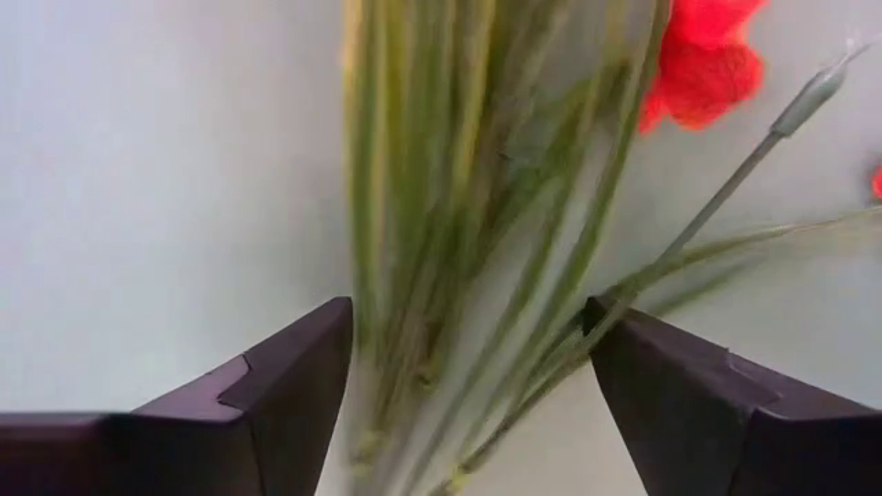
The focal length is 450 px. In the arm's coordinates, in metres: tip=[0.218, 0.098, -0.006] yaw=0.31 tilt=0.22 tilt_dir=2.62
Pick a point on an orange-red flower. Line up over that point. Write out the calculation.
Orange-red flower: at (709, 77)
Going straight down, the gripper lands at: (483, 314)
Gap right in the image ≈ 0.046 m
Gap up in the image ≈ 0.056 m
Image right, in the arm's axes = (cos(yaw), sin(yaw)) = (cos(0.31), sin(0.31)) = (0.952, 0.305)
Image up, in the arm's axes = (-sin(yaw), cos(yaw)) = (-0.305, 0.952)
Move = gap right × image right + gap up × image up = 0.046 × (0.952, 0.305) + 0.056 × (-0.305, 0.952) = (0.027, 0.067) m
New position = tip + move = (0.218, 0.098) + (0.027, 0.067) = (0.245, 0.165) m
Distance to move = √(0.027² + 0.067²) = 0.072 m
Lined up already (within 0.02 m)? 0.072 ≥ 0.02, so no
